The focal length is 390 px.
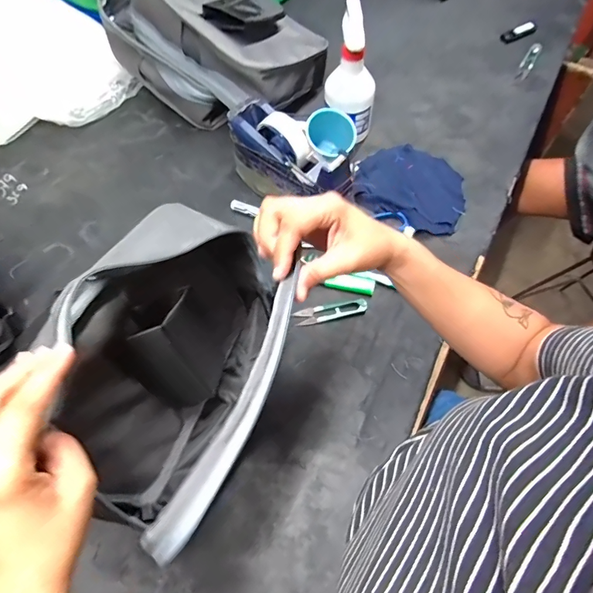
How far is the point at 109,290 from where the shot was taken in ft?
1.127

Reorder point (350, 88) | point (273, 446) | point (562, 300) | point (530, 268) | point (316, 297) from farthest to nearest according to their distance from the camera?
point (530, 268), point (562, 300), point (350, 88), point (316, 297), point (273, 446)

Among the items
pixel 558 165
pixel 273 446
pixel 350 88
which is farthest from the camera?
pixel 558 165

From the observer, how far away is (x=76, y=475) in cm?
24.1

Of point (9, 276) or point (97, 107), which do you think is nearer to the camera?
point (9, 276)

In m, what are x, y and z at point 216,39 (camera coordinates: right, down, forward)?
(-0.116, -0.376, 0.580)

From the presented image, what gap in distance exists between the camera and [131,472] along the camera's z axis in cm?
40.7

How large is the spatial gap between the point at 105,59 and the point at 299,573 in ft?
2.865

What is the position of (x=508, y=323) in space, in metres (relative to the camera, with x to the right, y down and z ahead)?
(0.203, 0.026, 0.364)

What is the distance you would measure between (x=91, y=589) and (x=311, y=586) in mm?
226

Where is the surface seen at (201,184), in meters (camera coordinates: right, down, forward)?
(-0.155, -0.183, 0.650)

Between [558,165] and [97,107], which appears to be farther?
[558,165]

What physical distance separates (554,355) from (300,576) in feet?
1.087

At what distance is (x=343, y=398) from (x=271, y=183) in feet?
1.077

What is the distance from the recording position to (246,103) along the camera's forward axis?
56.9 centimetres

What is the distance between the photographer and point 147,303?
0.370 metres

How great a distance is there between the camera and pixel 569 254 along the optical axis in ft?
4.902

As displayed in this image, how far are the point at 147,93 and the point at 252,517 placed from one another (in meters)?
0.727

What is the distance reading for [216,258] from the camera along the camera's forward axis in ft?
1.611

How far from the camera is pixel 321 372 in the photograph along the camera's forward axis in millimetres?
498

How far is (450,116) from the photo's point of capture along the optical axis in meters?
0.693

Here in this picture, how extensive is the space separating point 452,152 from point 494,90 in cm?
19.8

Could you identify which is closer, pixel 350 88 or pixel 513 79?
pixel 350 88
